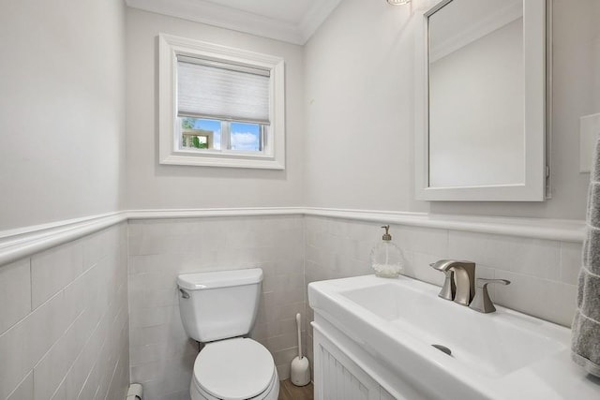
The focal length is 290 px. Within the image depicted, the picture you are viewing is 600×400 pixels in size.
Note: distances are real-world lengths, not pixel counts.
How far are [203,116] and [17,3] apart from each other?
136 cm

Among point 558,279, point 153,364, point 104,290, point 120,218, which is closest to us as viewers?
point 558,279

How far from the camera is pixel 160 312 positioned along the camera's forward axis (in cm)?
175

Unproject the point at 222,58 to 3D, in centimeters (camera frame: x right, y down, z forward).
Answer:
(-51, -93, 192)

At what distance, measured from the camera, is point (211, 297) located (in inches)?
65.7

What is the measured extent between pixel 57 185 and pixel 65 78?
304 millimetres

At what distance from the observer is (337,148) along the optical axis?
174cm

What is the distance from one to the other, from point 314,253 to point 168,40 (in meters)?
1.62

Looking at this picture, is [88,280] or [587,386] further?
[88,280]

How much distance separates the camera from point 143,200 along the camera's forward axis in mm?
1736

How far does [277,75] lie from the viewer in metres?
2.06

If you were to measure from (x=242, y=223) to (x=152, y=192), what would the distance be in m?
0.57

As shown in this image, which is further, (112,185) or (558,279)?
(112,185)

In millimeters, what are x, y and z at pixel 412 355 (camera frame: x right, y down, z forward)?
(242, 333, 625)

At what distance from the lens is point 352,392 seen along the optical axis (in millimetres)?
888

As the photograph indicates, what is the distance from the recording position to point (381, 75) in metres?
1.39

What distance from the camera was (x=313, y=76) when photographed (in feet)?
6.63

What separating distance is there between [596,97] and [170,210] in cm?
188

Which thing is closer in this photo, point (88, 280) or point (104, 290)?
point (88, 280)

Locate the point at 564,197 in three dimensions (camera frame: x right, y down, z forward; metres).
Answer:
(0.67, -0.01, 0.74)

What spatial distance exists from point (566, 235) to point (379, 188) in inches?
29.7

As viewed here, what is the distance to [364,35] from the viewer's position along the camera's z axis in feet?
4.95

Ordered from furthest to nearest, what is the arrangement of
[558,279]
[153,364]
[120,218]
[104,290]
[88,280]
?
[153,364] > [120,218] > [104,290] > [88,280] > [558,279]
